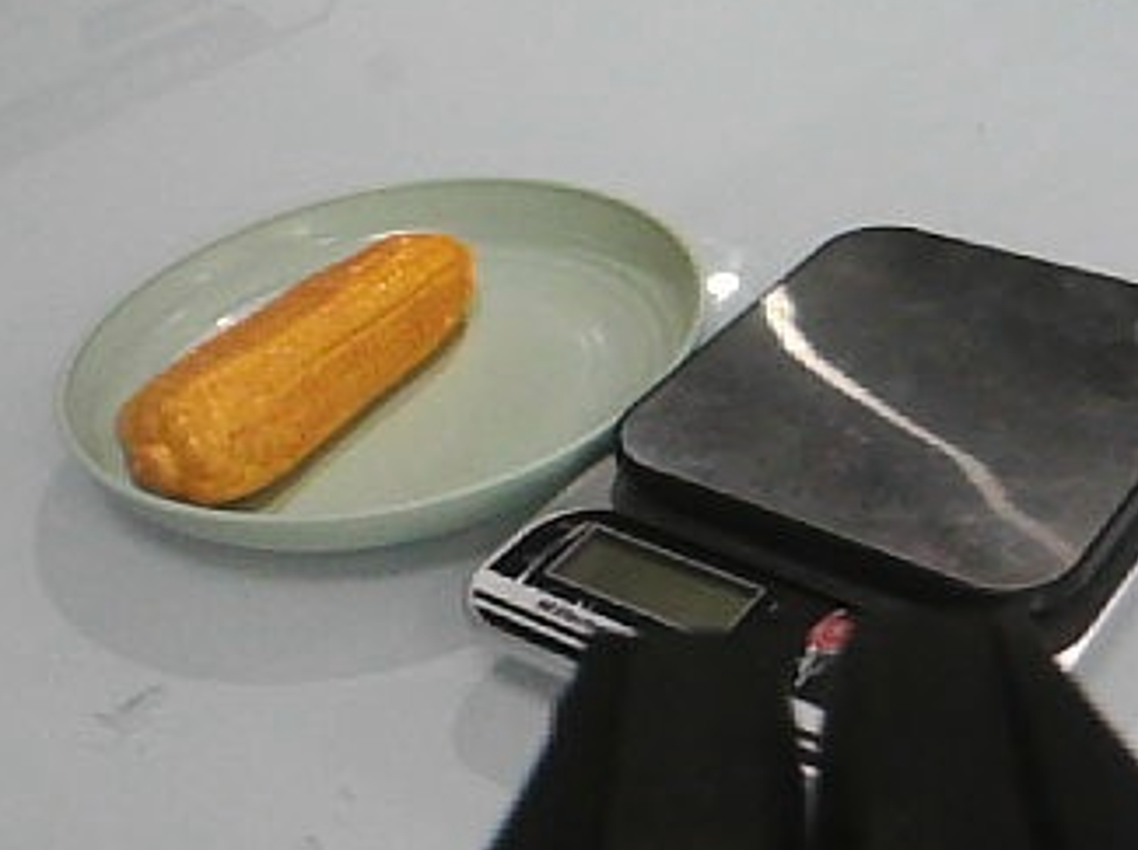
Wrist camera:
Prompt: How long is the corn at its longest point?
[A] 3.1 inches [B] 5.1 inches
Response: [B]

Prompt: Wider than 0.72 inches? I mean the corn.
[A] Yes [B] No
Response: [A]

